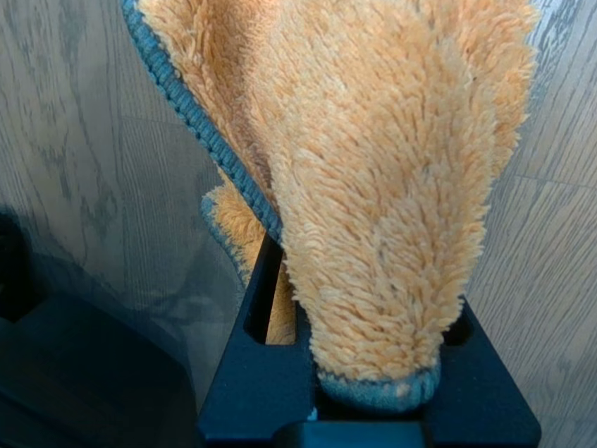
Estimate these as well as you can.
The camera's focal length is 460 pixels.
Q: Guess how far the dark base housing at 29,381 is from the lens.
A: 13.7 in, roughly.
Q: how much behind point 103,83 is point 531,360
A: About 3.1 in further away.
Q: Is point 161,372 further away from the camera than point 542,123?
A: yep
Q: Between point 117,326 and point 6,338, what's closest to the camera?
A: Should be point 6,338.
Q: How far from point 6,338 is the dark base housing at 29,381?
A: approx 1.6 in
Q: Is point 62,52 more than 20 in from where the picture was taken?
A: nope
